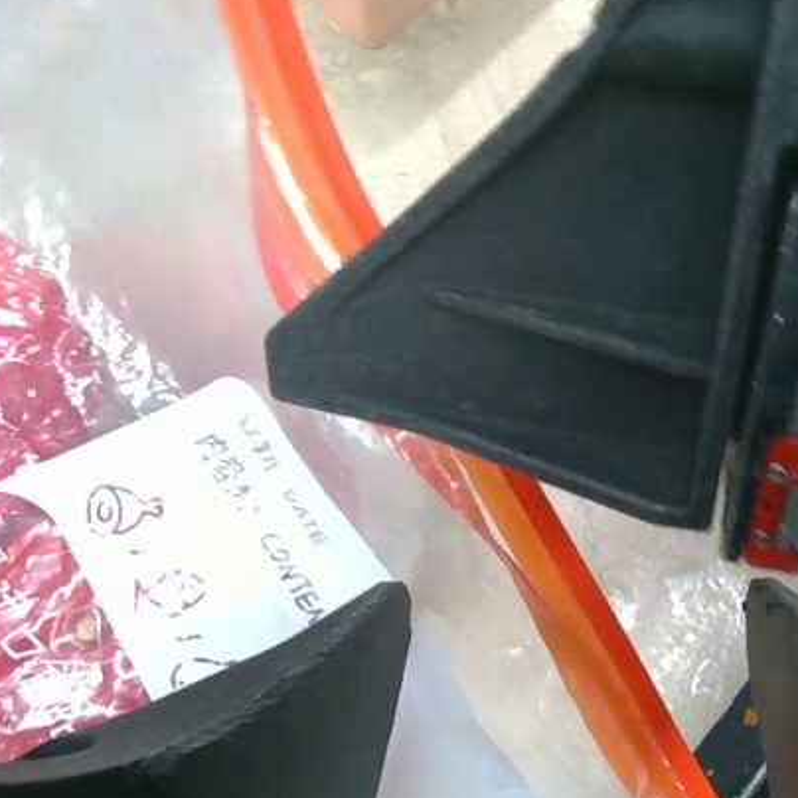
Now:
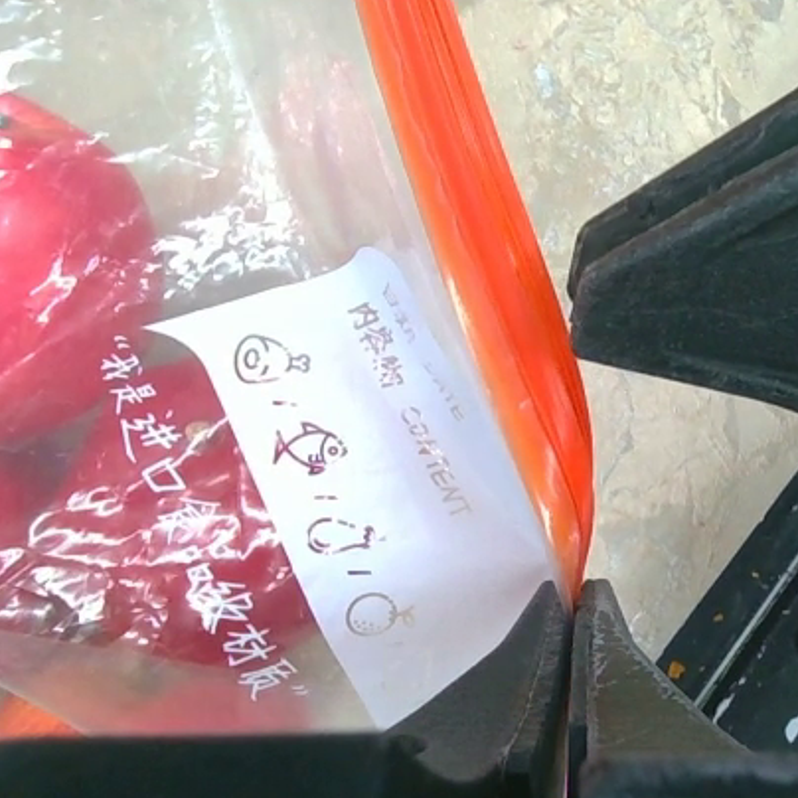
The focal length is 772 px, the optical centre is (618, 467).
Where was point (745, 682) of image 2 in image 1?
out of view
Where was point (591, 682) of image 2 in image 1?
on the gripper
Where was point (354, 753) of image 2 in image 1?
on the gripper
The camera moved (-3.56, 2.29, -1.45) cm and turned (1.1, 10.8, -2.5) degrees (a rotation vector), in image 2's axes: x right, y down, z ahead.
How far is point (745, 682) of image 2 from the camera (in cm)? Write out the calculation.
Same point in image 1: out of view, so can't triangulate
Depth ≈ 33.6 cm
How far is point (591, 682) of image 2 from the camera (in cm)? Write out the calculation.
Same point in image 1: it moves with the camera, so can't triangulate
Depth ≈ 9.3 cm
